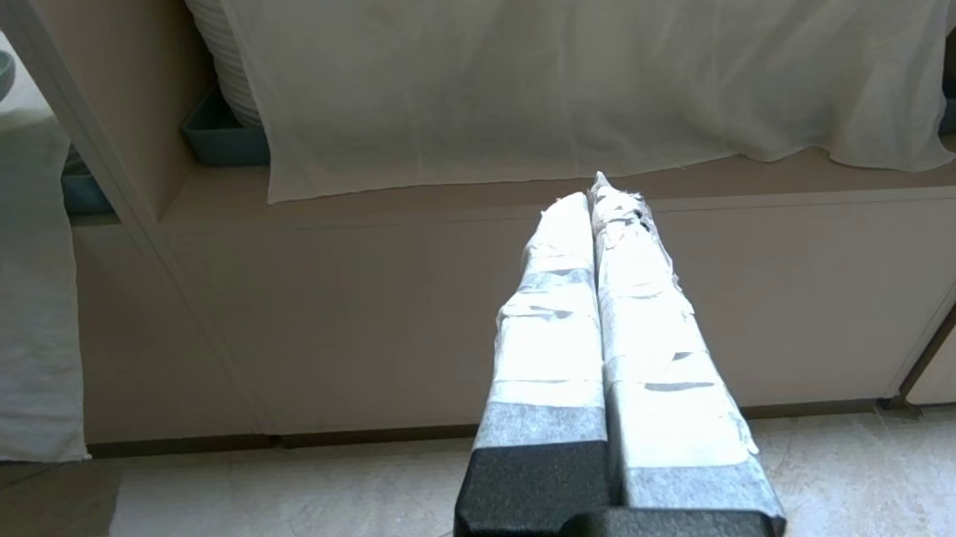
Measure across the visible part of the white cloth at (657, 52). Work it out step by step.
Actual size ≈ 60.8 cm
Edge pixels: (241, 52), (942, 52)
Size in pixels = 942 - 241 = 701 px
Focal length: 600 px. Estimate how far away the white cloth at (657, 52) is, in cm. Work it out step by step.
Depth = focal length * actual size / size in pixels = 600 * 60.8 / 701 = 52.0 cm
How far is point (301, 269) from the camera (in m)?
0.566
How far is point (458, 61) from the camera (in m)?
0.531
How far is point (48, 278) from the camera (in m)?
0.538
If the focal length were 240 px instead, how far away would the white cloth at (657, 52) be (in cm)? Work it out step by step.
Depth = focal length * actual size / size in pixels = 240 * 60.8 / 701 = 20.8 cm
